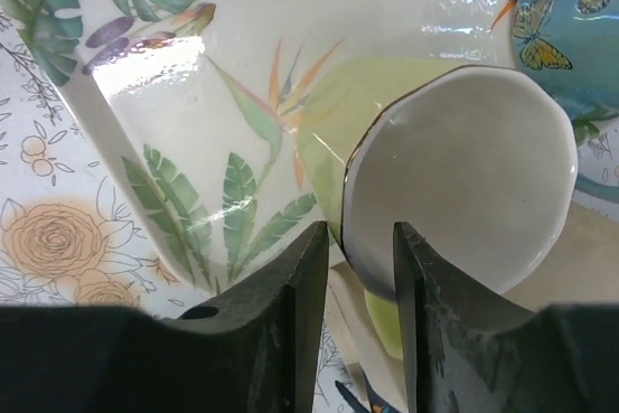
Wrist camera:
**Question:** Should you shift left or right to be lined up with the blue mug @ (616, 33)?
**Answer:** From the hand's current position, the blue mug @ (616, 33) is to the right.

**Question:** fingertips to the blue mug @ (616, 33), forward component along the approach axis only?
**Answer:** For the fingertips to be even with the blue mug @ (616, 33), the arm must advance 7.9 centimeters.

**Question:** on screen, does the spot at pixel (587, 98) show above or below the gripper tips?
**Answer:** The spot at pixel (587, 98) appears above the gripper tips in the image.

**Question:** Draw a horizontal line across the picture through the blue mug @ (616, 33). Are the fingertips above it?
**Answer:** No.

